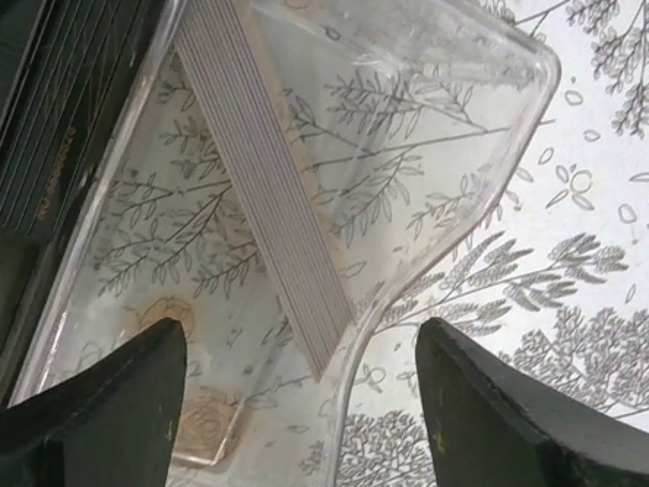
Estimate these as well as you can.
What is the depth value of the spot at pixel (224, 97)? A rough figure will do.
176 millimetres.
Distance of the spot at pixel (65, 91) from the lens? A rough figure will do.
156 millimetres.
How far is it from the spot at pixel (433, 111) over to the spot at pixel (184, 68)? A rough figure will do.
78 millimetres.
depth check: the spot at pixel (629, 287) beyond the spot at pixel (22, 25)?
Yes.
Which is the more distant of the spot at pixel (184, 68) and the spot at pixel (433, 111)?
The spot at pixel (433, 111).
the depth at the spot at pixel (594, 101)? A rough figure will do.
214 millimetres.
